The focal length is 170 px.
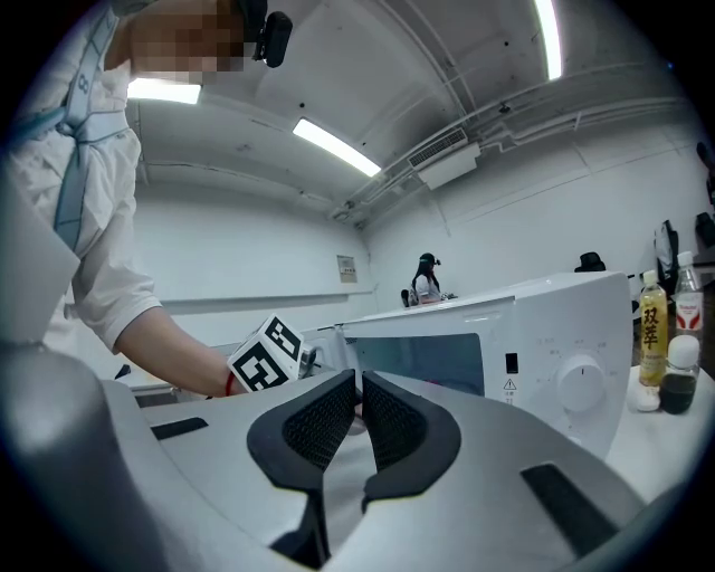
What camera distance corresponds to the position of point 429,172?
2.041m

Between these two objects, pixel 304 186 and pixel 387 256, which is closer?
pixel 304 186

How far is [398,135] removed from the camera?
6.276 feet

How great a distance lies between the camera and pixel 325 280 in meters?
2.766

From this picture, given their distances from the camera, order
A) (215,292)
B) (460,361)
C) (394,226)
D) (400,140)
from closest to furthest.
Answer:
(460,361) → (215,292) → (400,140) → (394,226)

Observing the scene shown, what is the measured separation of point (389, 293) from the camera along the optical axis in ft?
10.699

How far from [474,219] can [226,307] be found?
3654mm

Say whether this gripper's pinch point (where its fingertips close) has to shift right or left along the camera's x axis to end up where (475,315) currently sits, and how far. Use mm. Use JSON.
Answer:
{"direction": "right", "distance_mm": 130}

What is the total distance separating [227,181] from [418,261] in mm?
3226

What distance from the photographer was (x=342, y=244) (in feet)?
10.460

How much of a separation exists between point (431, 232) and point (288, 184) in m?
2.387

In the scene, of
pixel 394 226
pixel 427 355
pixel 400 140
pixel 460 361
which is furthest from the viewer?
pixel 394 226

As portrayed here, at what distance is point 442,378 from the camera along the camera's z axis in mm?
405

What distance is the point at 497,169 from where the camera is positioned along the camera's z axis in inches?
72.20

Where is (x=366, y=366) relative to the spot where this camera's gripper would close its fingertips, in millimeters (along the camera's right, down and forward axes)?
(28, 142, 288)

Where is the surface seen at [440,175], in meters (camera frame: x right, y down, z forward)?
(1.233, -1.680, 2.108)

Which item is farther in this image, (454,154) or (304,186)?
(304,186)

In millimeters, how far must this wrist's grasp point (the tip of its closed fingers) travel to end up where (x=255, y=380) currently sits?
124

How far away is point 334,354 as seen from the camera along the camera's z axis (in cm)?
35.6

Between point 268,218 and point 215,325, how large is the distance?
166.8 cm

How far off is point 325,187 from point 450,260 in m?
2.416

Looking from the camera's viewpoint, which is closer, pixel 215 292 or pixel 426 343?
pixel 426 343

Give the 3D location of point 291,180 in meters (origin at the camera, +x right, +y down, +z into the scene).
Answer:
(-1.003, -1.609, 2.175)

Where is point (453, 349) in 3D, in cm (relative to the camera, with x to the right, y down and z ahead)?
(25.9, 16.7, 41.3)

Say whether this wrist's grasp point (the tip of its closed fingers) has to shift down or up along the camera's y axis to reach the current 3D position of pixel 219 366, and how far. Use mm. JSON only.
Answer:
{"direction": "down", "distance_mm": 44}

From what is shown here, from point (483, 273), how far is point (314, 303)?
259.9 cm

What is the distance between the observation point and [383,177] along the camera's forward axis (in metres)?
2.447
